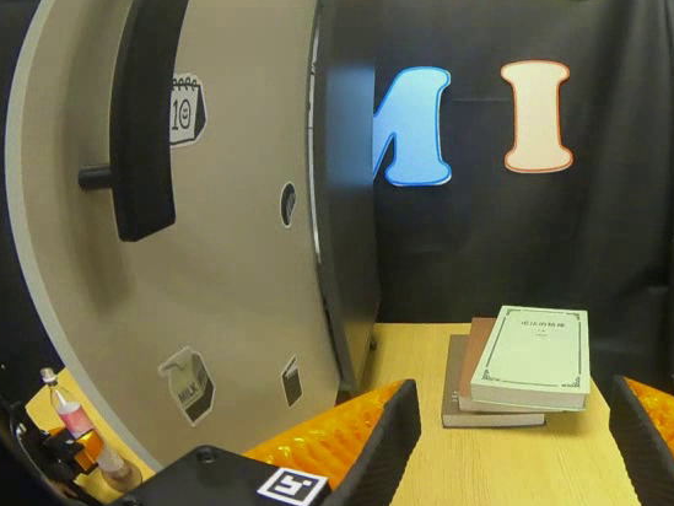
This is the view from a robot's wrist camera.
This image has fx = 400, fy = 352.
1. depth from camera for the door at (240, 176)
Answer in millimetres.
298
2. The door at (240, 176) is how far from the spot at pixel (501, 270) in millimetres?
738
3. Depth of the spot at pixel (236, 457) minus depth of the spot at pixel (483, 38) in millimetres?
-648
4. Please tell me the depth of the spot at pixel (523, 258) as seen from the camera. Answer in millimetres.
840
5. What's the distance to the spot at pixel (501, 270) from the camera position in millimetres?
862
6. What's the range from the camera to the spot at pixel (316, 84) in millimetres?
393
